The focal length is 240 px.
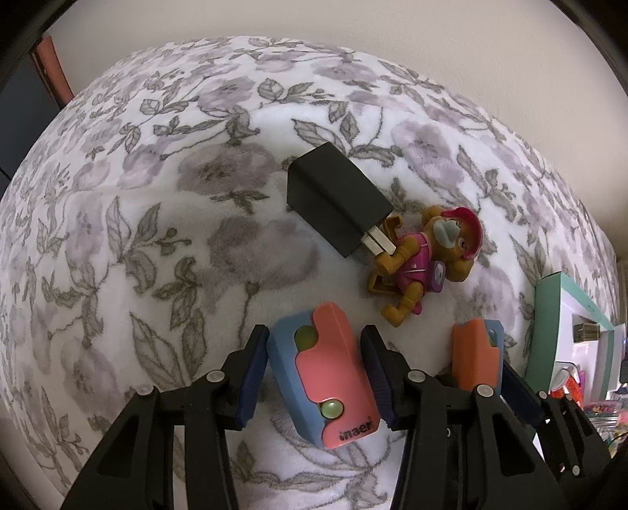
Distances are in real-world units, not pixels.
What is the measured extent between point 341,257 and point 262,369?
2.97 inches

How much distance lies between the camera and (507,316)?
135 mm

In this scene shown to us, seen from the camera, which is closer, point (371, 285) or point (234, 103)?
point (371, 285)

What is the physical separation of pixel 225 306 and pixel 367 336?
3.01 inches

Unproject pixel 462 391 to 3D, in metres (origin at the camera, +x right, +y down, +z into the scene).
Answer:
(0.055, 0.045, 0.068)

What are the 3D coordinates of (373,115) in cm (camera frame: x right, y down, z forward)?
(5.3, -13.6, 17.6)

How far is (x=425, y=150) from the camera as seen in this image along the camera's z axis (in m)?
0.173

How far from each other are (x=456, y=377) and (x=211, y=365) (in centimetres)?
13.8

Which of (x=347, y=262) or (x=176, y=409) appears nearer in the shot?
(x=176, y=409)

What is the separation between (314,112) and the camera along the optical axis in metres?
0.176

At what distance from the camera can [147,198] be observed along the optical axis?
13.9cm

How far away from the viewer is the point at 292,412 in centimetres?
9.5

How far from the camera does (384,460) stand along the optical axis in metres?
0.104

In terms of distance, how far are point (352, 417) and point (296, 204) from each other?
0.114 metres

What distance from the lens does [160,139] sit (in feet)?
0.531

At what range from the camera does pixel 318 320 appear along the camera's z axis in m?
0.108

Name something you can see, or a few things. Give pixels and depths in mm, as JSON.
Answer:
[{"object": "pink-and-blue toy", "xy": [322, 373], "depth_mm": 99}, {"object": "floral blanket", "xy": [137, 243], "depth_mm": 131}]

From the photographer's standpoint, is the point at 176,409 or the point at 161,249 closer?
the point at 176,409
